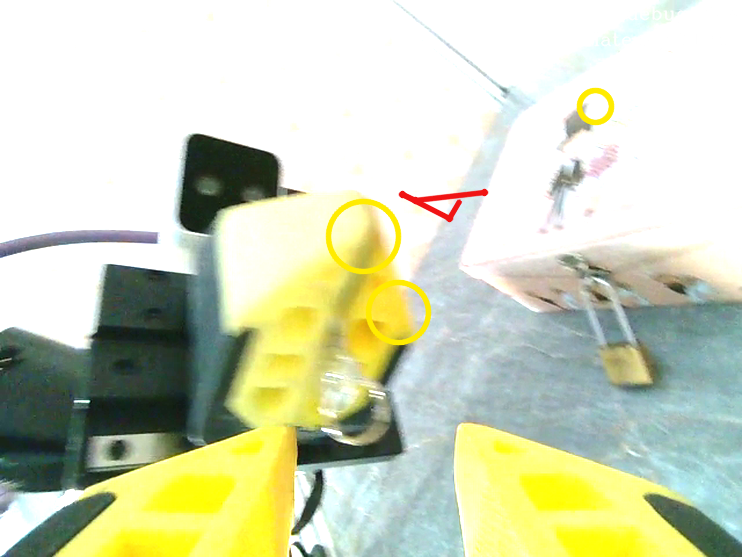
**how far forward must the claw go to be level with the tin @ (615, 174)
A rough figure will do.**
214 millimetres

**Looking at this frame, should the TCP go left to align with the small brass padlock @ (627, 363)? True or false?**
False

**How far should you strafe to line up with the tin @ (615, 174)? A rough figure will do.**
150 millimetres to the right

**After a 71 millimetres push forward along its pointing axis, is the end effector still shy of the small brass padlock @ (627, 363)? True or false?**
True

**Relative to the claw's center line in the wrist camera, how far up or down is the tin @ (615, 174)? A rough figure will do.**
5 millimetres up

